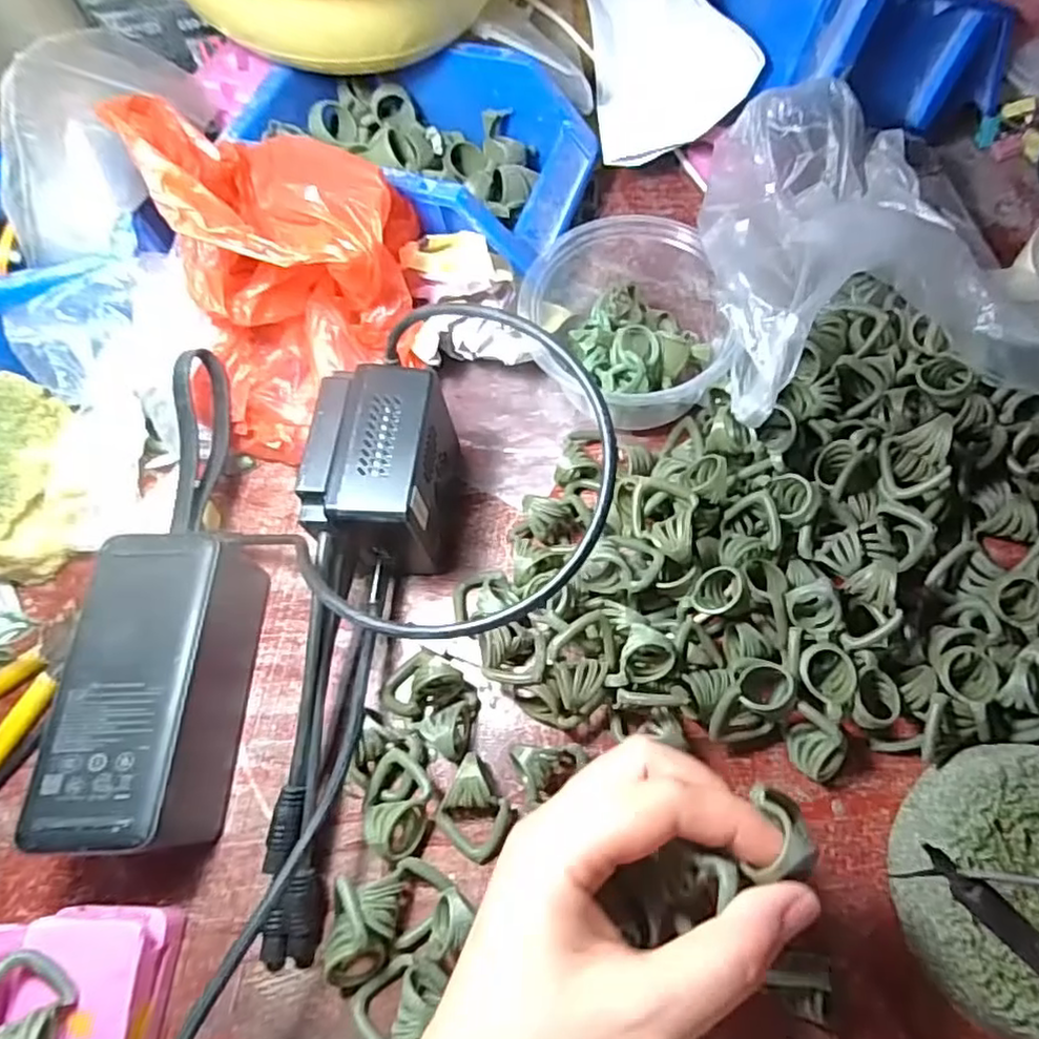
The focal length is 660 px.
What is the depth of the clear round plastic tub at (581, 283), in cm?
36.1
